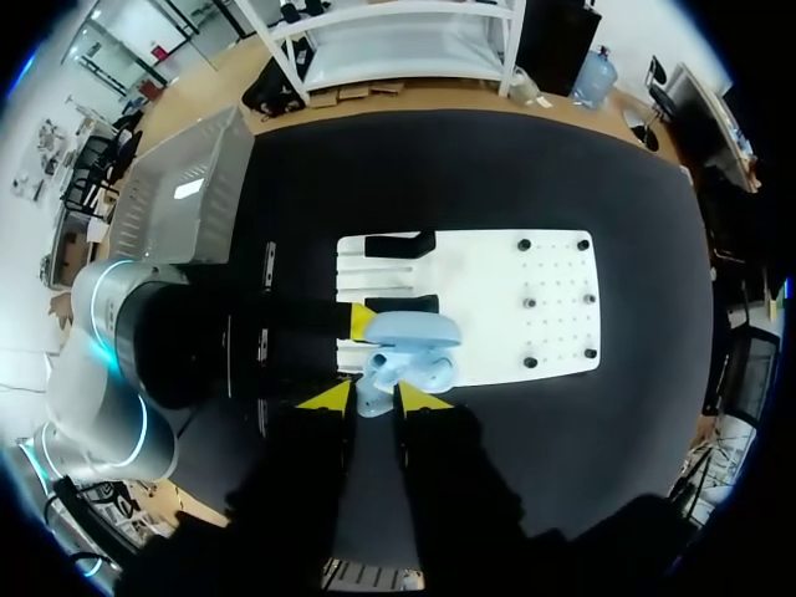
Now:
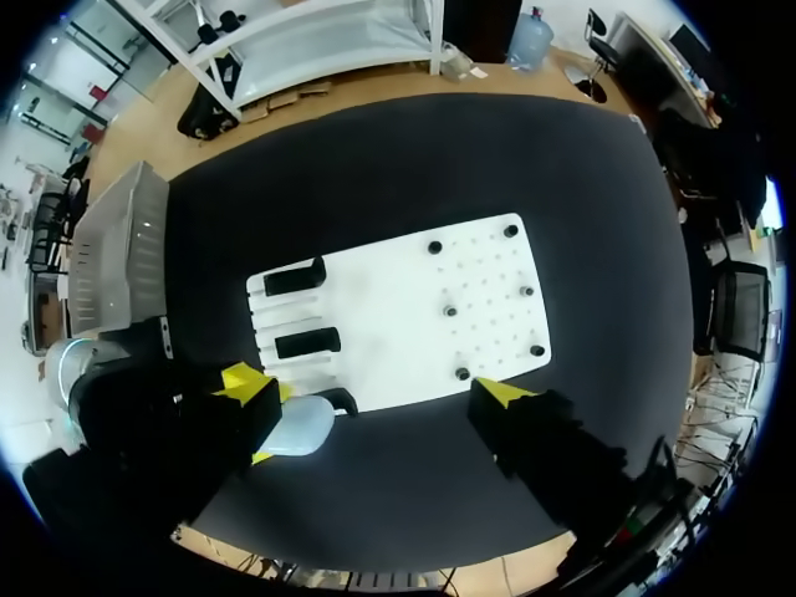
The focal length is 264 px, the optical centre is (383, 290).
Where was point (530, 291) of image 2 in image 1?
[592, 299]
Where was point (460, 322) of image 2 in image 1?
[535, 315]
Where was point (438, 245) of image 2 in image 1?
[527, 243]
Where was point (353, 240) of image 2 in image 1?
[453, 224]
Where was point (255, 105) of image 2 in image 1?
[325, 92]
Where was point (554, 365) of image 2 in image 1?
[600, 370]
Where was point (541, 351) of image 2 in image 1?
[594, 354]
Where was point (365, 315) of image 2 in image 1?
[455, 292]
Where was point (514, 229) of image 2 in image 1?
[586, 244]
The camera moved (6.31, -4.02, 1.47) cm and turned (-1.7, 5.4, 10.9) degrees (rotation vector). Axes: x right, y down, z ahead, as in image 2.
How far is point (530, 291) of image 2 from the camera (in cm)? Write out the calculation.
Match in image 1: (592, 299)
Lens distortion: too large to triangulate
Estimated depth ≈ 22.6 cm
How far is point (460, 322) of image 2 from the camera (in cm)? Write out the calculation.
Match in image 1: (535, 315)
Lens distortion: too large to triangulate
Estimated depth ≈ 23.7 cm
